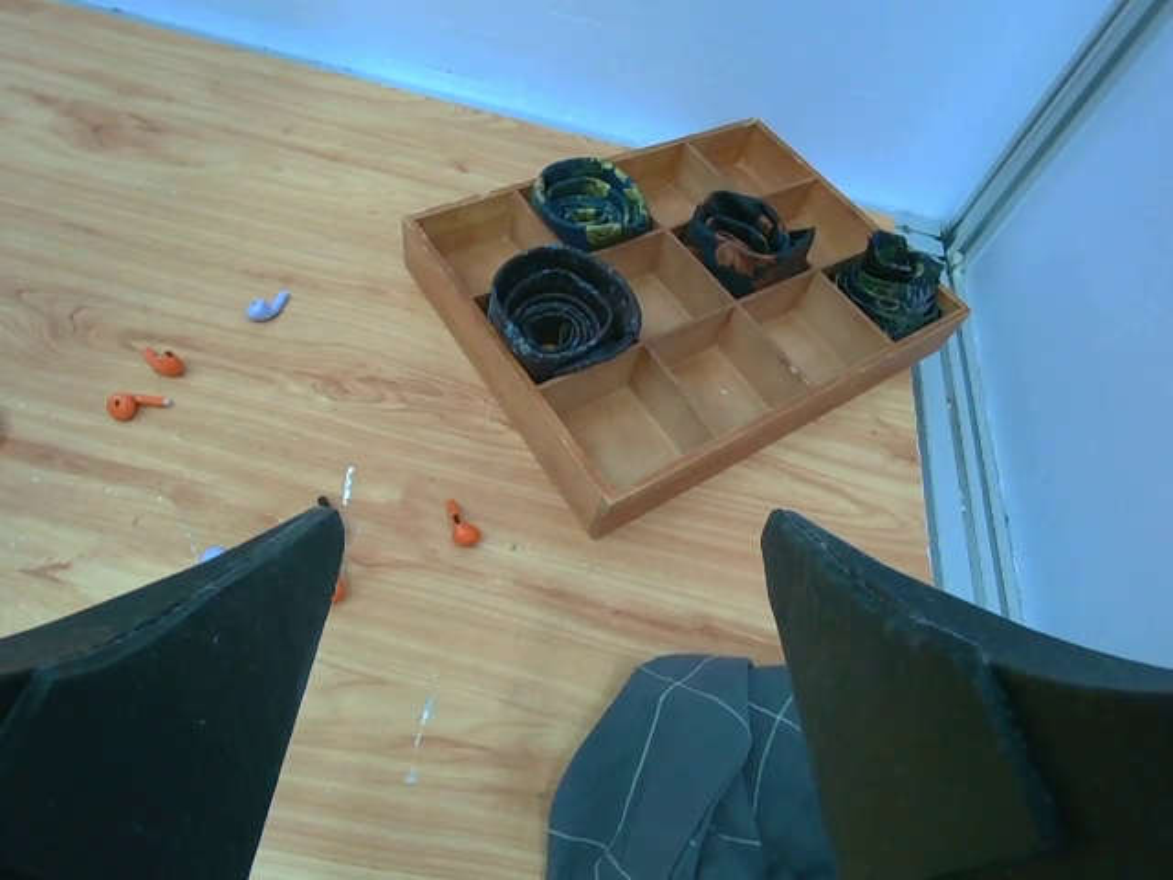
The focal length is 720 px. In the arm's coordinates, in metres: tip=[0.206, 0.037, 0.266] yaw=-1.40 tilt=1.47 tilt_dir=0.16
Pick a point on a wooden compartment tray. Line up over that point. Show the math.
Wooden compartment tray: at (726, 374)
Where the gripper would land: (484, 762)
Offset right in the picture ≈ 0.156 m
Offset up in the picture ≈ 0.267 m
Picture right, in the arm's axes = (cos(yaw), sin(yaw)) = (cos(-1.40), sin(-1.40)) = (0.170, -0.985)
Picture up, in the arm's axes = (-sin(yaw), cos(yaw)) = (0.985, 0.170)
Move = offset right · picture right + offset up · picture up = 0.156 · (0.170, -0.985) + 0.267 · (0.985, 0.170) = (0.290, -0.108) m
New position = tip + move = (0.206, 0.037) + (0.290, -0.108) = (0.496, -0.071) m
Distance to move = √(0.290² + (-0.108)²) = 0.309 m
Lined up before moving (within 0.02 m)? 0.309 ≥ 0.02, so no
